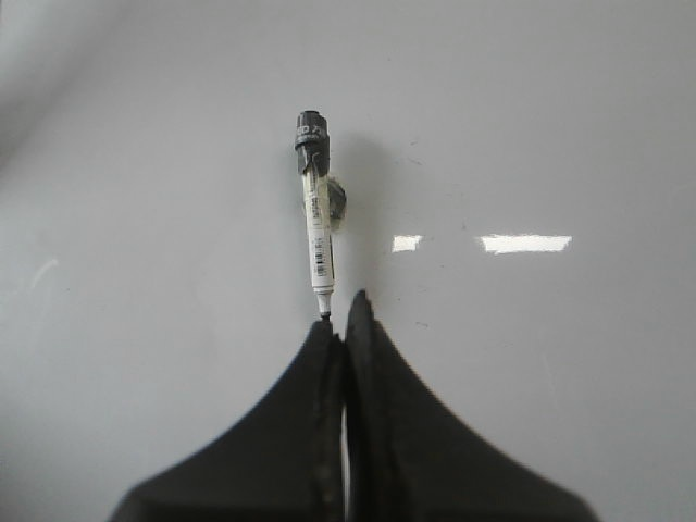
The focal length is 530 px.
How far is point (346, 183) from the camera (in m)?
0.367
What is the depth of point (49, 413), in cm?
36.2
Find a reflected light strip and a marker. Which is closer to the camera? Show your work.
Reflected light strip: at (496, 244), depth ≈ 35.8 cm
Marker: at (315, 179), depth ≈ 26.3 cm
Compare the depths: 26.3 < 35.8
Answer: marker
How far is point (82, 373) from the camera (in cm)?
36.3
